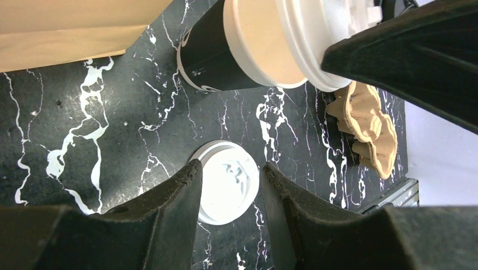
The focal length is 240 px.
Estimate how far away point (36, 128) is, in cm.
17.1
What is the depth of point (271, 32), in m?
0.141
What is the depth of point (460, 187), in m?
0.618
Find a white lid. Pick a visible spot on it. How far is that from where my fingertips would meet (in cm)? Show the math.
Where the fingertips would meet: pixel (230, 166), depth ≈ 14.9 cm
White lid: pixel (229, 167), depth ≈ 26.0 cm
Ahead = object depth - fingertip depth = 26.0 - 14.9 = 11.1 cm
Right of the fingertips ≈ -0.3 cm
Down from the fingertips ≈ 1.4 cm
Total distance = sqrt(ahead^2 + right^2 + down^2) = sqrt(11.1^2 + (-0.3)^2 + 1.4^2) = 11.2 cm
